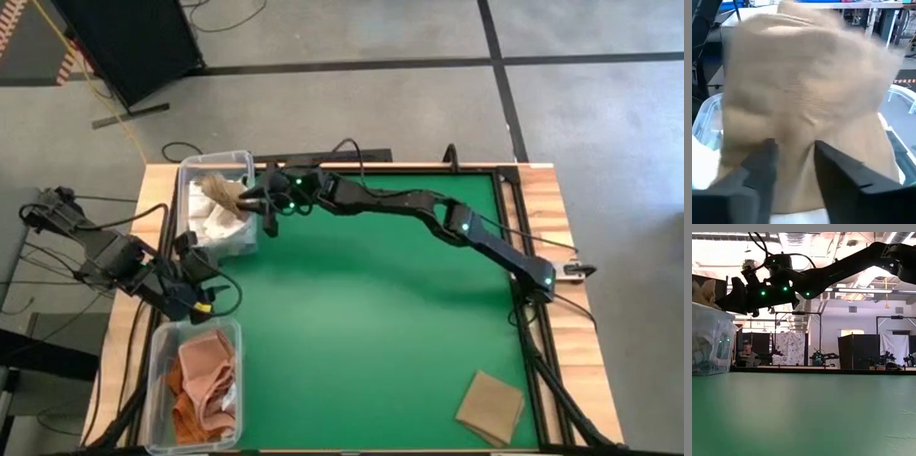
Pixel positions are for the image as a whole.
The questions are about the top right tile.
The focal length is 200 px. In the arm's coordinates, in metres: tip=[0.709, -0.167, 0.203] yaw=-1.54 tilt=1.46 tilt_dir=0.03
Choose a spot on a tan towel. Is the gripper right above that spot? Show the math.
Tan towel: at (804, 81)
Spot straight below the gripper: (796, 147)
Gap right in the image ≈ 0.003 m
Gap up in the image ≈ 0.010 m
Image right, in the arm's axes = (cos(yaw), sin(yaw)) = (cos(-1.54), sin(-1.54)) = (0.031, -1.000)
Image up, in the arm's axes = (-sin(yaw), cos(yaw)) = (1.000, 0.031)
Move = gap right × image right + gap up × image up = 0.003 × (0.031, -1.000) + 0.010 × (1.000, 0.031) = (0.010, -0.003) m
Goal = tip + move = (0.709, -0.167) + (0.010, -0.003) = (0.719, -0.170) m
Length of the move = √(0.010² + (-0.003)²) = 0.010 m
Lined up (within 0.02 m)? 0.010 < 0.02, so yes
